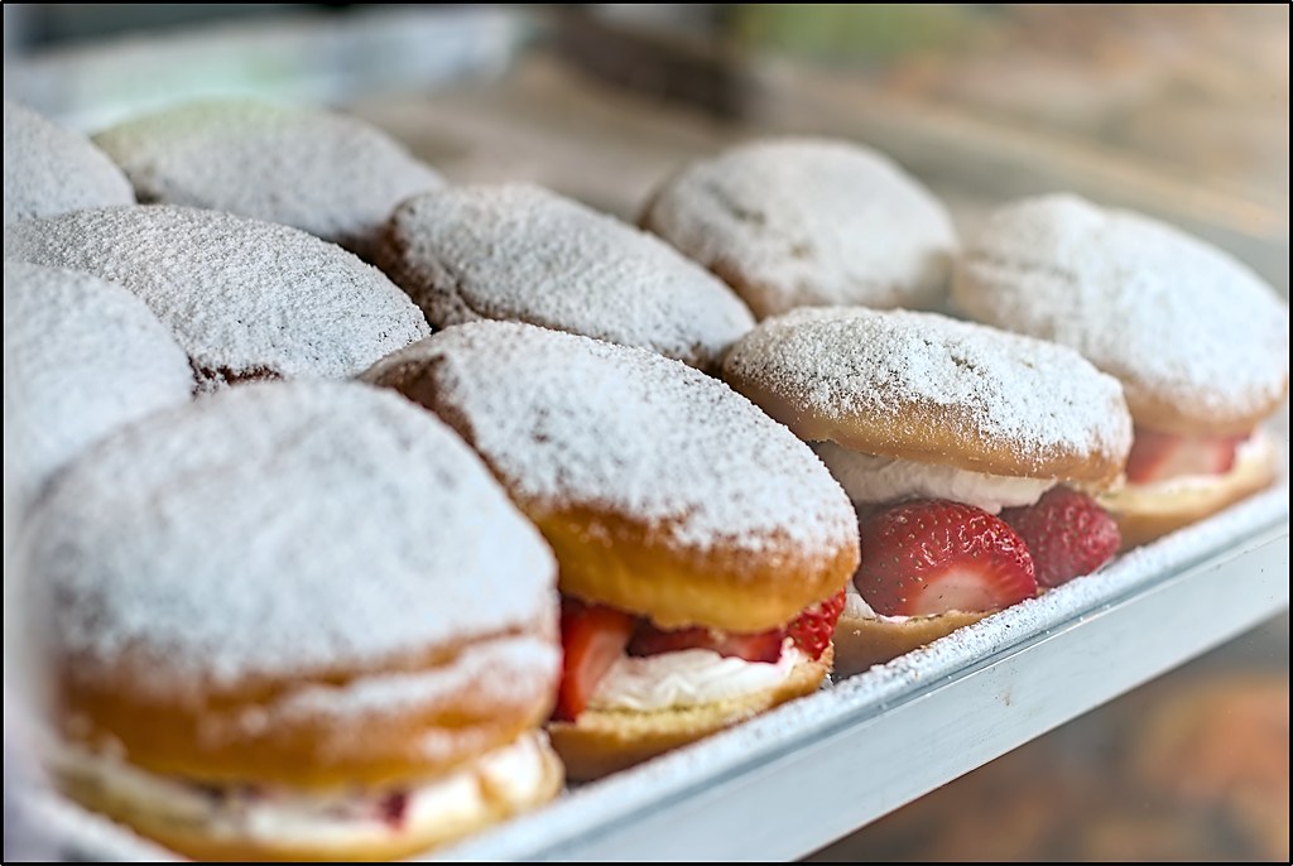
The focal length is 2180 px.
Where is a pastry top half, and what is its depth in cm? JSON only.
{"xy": [293, 595], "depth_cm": 34.4}
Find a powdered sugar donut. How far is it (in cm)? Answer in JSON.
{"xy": [649, 528], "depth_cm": 38.3}
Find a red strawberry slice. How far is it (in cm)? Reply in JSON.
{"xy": [941, 559], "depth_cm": 45.0}
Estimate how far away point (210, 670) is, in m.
0.337
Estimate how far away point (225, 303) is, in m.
0.441
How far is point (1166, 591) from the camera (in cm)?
48.0
